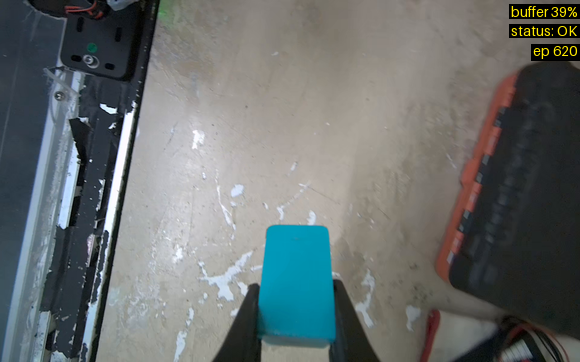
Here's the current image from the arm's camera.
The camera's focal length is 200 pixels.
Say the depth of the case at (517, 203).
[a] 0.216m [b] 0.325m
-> [a] 0.216m
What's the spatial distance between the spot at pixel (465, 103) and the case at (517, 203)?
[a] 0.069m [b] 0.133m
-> [b] 0.133m
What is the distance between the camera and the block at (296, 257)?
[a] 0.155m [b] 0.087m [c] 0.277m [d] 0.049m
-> [b] 0.087m
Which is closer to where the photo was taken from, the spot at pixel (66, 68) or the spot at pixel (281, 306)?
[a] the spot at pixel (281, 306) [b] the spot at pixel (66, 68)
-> [a] the spot at pixel (281, 306)
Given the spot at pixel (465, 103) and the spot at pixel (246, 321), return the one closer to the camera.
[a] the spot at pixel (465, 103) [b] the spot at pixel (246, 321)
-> [b] the spot at pixel (246, 321)
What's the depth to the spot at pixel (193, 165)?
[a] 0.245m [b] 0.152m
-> [a] 0.245m
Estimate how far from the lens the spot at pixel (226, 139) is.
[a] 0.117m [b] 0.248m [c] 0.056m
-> [b] 0.248m
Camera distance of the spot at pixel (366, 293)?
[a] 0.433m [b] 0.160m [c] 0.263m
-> [c] 0.263m
